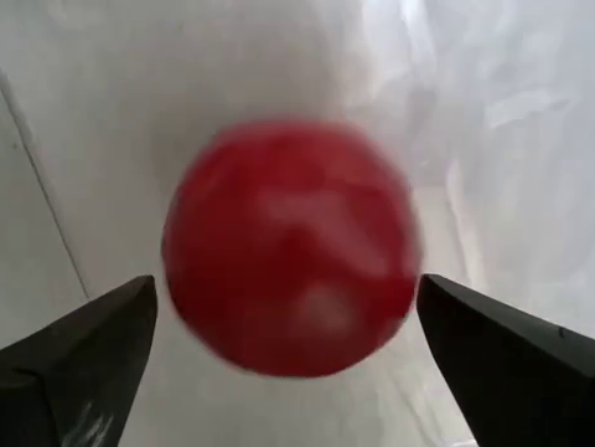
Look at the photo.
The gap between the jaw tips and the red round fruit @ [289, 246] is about 0.022 m.
